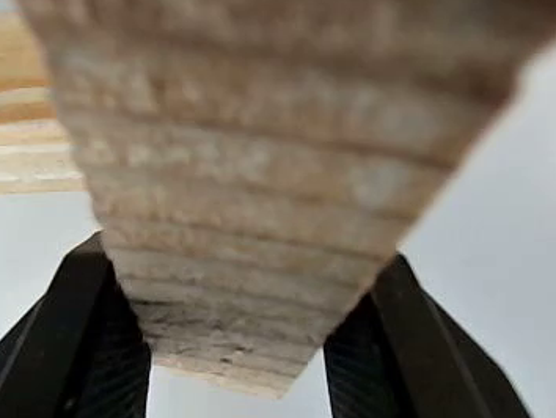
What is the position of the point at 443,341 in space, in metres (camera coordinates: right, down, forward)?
(0.021, 0.017, 0.064)

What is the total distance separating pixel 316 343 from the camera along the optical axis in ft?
0.243

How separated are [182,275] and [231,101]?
2.7 cm

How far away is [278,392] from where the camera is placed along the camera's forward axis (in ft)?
0.295

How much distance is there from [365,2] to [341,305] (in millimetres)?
41

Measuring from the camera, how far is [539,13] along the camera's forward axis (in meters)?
0.039

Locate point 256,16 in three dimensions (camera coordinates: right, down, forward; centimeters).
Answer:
(-0.2, -1.6, 4.0)

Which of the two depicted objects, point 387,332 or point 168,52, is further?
point 387,332

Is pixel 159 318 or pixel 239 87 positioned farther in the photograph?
pixel 159 318

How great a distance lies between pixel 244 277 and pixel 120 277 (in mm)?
18

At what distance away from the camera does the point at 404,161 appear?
0.050 m

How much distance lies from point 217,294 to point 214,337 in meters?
0.013

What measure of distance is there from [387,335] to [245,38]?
0.041m

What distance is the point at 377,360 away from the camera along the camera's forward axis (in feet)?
0.205

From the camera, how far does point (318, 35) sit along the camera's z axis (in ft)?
0.134

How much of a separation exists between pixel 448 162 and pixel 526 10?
0.62 inches

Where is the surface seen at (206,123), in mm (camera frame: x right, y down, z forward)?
(-8, -9, 49)

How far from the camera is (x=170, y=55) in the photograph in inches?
1.69

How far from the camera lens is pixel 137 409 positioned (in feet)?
0.236

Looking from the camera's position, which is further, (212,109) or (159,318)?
(159,318)

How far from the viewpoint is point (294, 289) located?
0.065 metres
